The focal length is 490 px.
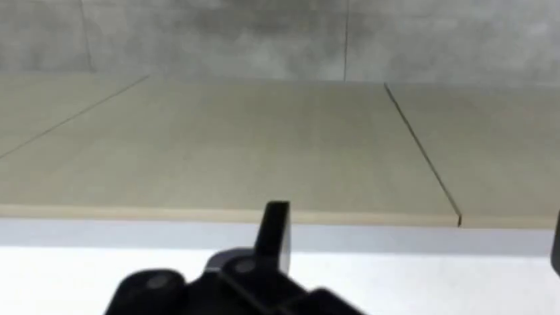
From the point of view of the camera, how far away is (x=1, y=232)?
0.40 metres

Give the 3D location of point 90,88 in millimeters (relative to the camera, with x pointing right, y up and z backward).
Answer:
(-334, 123, -920)

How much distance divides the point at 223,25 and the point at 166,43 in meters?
0.13

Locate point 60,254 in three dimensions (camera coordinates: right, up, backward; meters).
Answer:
(-0.156, -0.070, -0.370)

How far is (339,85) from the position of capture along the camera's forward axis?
3.181 feet

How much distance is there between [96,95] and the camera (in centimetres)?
87.6

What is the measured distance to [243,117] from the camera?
29.31 inches

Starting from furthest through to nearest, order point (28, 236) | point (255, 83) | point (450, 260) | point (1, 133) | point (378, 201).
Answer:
point (255, 83)
point (1, 133)
point (378, 201)
point (28, 236)
point (450, 260)

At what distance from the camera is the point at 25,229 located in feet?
1.33

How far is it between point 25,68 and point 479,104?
0.96 meters

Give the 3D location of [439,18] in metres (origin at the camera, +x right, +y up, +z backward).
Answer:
(0.332, 0.289, -0.997)

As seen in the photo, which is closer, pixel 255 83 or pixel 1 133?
pixel 1 133

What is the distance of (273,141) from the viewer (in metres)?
0.64

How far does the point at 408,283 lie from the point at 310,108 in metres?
0.48

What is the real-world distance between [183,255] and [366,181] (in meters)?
0.22

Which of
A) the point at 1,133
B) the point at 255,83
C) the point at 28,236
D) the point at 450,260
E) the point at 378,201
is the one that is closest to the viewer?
the point at 450,260

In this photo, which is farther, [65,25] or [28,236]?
[65,25]

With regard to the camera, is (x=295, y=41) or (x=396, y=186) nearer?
(x=396, y=186)

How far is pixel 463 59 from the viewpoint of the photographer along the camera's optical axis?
1.02 meters

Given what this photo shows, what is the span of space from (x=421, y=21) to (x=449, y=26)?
0.197 ft

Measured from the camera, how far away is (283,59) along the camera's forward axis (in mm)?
1066

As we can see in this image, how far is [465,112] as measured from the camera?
2.537 feet

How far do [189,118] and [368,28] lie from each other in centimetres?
47.2
